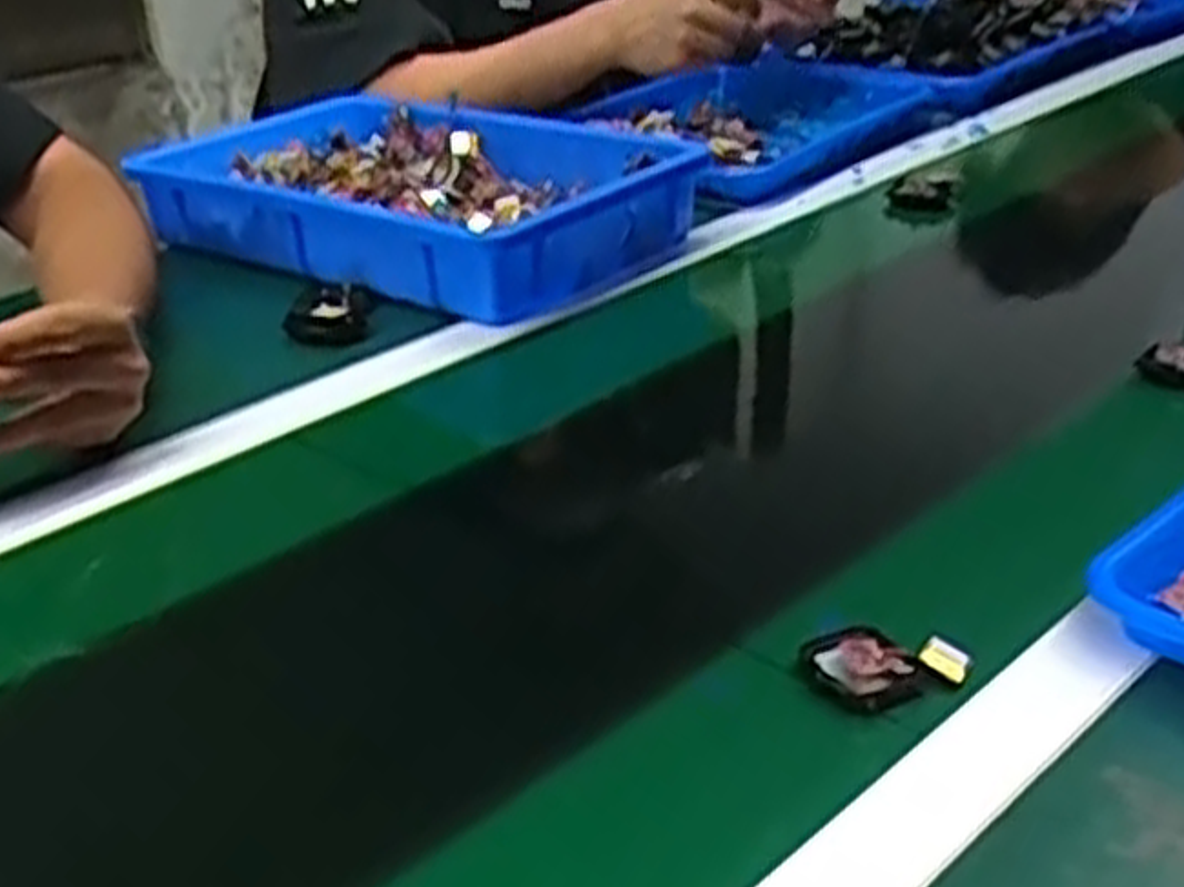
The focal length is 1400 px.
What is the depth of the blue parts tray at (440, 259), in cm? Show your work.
Endpoints: (122, 171), (683, 240)
True span ≈ 42.0 cm
Apparent span = √((683 − 122)² + (240 − 171)²) = 565 px
Distance = focal length × true span ÷ apparent span = 1400 × 42.0 ÷ 565 = 104.1 cm
